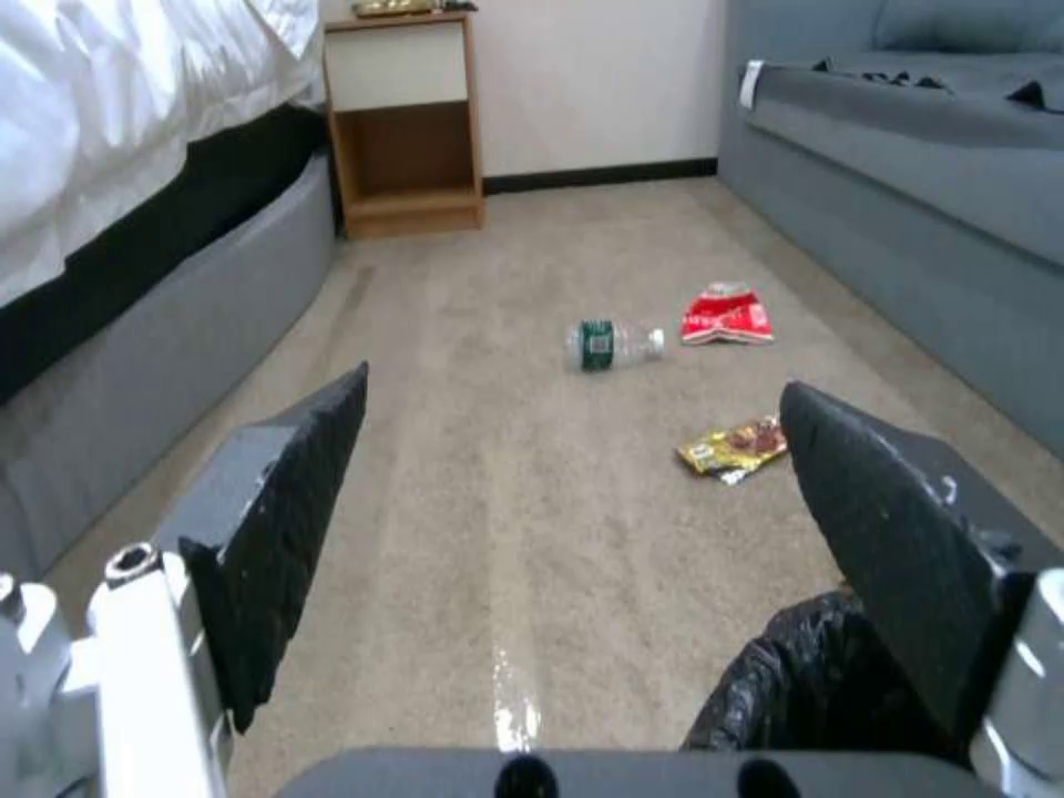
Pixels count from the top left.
I need the length of the red-and-white packet at pixel (x=726, y=314). Answer: 156 mm
I'd like the distance from the camera to the small bottle at pixel (x=614, y=344). Answer: 951 mm
Which is the far one, the yellow-brown wrapper at pixel (x=734, y=447) or the red-and-white packet at pixel (x=726, y=314)? Answer: The red-and-white packet
how far between the red-and-white packet at pixel (x=726, y=314) and the yellow-brown wrapper at pixel (x=734, y=447) Answer: 329 mm
